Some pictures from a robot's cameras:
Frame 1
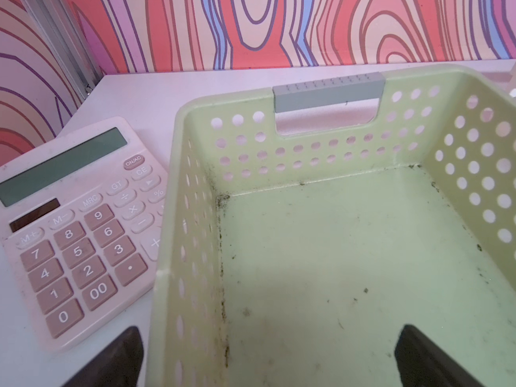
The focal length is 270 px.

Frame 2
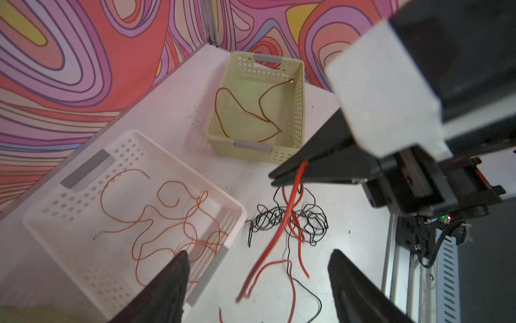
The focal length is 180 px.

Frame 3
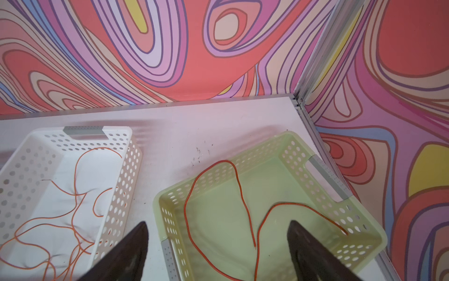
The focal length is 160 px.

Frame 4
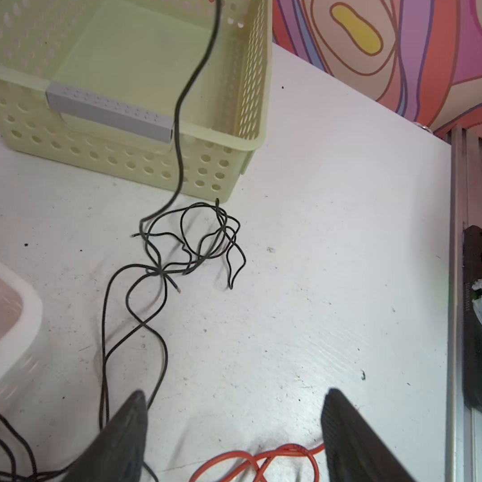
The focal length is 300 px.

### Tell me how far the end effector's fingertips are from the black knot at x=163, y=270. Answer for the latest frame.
6.3 inches

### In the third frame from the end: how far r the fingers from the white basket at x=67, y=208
16.5 inches

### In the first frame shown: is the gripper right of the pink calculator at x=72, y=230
yes

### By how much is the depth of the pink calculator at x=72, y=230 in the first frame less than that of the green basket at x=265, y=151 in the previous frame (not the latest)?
5.7 inches

